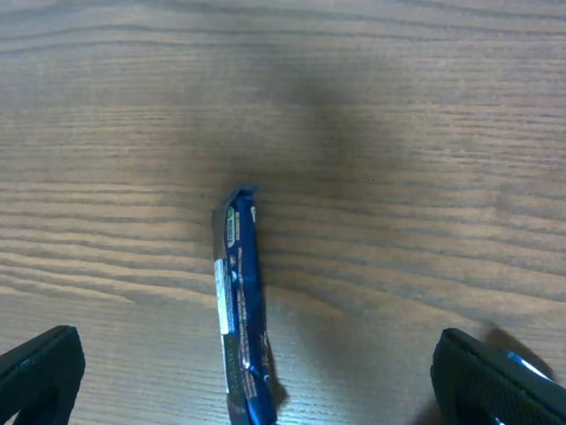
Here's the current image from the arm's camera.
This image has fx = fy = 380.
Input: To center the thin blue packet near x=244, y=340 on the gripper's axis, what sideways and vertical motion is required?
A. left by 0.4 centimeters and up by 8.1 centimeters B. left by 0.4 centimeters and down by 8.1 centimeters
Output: B.
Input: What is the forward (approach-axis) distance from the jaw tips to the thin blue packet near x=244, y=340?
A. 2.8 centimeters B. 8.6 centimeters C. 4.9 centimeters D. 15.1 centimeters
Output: B.
